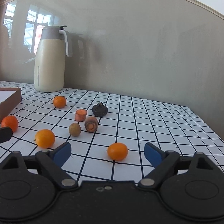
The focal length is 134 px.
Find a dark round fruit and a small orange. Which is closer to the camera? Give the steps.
Dark round fruit: at (100, 110), depth ≈ 35.8 cm
Small orange: at (117, 151), depth ≈ 20.6 cm
Compare the depths: 20.6 < 35.8
Closer to the camera: small orange
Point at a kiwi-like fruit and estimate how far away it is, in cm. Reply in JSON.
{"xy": [75, 129], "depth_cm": 25.4}
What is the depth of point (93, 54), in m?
0.560
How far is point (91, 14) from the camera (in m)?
0.487
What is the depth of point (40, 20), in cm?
50.8
